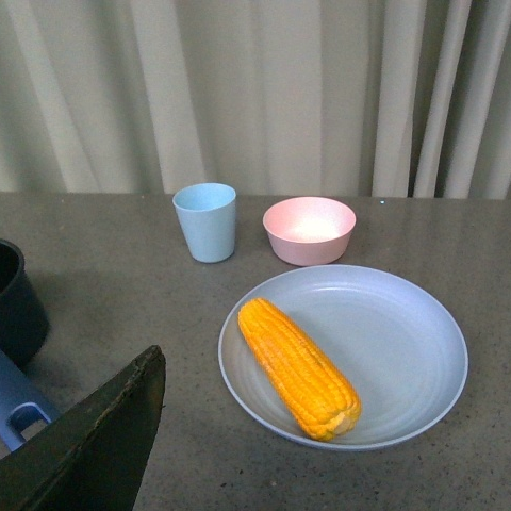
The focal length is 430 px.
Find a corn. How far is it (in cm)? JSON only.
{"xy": [314, 389], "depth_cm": 32.1}
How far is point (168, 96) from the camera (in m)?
0.615
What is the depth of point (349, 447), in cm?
29.9
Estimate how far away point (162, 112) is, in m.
0.631
